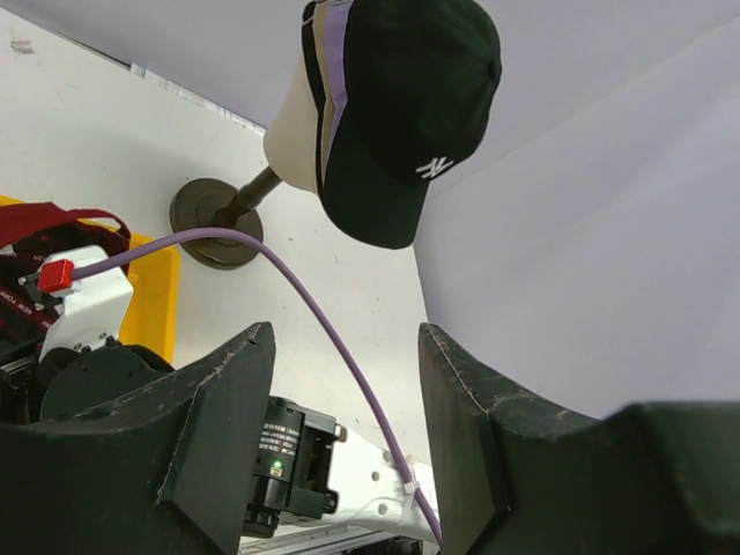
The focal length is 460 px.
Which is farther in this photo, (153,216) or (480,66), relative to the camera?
(153,216)

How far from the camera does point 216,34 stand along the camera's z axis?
0.732 m

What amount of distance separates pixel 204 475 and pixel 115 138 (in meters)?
0.714

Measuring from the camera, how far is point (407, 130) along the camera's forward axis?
41.9 centimetres

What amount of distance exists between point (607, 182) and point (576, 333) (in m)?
0.307

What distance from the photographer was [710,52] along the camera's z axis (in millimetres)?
808

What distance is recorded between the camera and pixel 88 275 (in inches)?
11.66

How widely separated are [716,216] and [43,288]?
92.7 centimetres

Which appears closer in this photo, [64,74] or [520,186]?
[64,74]

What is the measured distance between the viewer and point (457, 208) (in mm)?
1148

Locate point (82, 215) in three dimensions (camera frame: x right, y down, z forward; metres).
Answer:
(-0.279, -0.066, 0.451)

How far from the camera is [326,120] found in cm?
45.1

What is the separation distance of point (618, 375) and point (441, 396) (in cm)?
85.0

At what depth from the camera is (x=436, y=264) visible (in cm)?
115.6

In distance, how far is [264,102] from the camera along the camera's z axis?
2.866 feet

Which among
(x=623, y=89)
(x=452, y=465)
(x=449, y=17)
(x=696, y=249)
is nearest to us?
(x=452, y=465)

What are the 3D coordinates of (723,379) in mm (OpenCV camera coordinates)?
(565, 153, 700)

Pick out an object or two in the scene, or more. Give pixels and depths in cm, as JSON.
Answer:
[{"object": "lavender cap", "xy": [337, 81], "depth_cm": 42.7}, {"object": "tan cap", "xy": [325, 121], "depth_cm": 45.3}]
